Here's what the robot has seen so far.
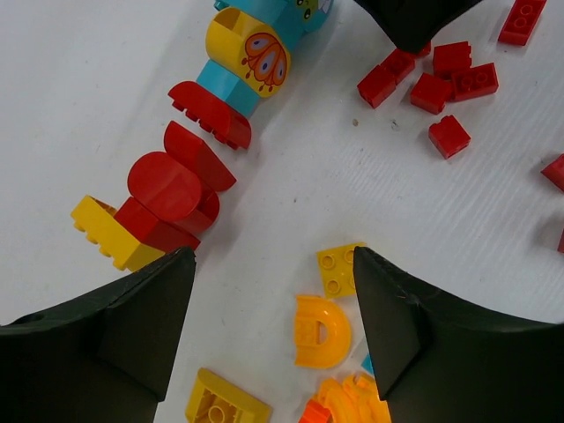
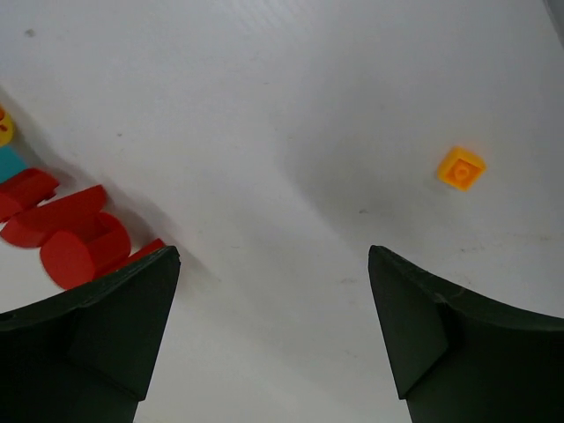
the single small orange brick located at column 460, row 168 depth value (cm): 16.9
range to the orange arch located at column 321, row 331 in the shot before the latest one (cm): 23.6
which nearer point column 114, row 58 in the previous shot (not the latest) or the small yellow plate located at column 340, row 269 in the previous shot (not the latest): small yellow plate located at column 340, row 269 in the previous shot (not the latest)
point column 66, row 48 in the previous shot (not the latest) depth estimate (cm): 37.0
